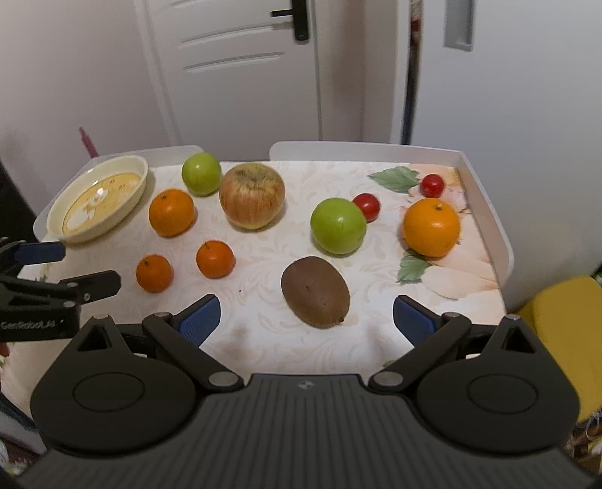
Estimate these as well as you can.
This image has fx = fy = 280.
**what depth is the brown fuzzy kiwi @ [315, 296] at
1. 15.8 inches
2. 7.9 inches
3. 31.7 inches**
2.

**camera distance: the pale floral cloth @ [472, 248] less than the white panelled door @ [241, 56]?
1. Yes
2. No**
1.

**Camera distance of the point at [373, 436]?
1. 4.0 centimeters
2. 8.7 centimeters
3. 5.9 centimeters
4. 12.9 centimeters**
1.

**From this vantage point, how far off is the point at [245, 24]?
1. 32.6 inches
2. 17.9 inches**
1.

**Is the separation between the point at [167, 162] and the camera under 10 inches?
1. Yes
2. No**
2.

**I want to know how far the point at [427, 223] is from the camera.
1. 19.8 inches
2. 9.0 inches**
2.

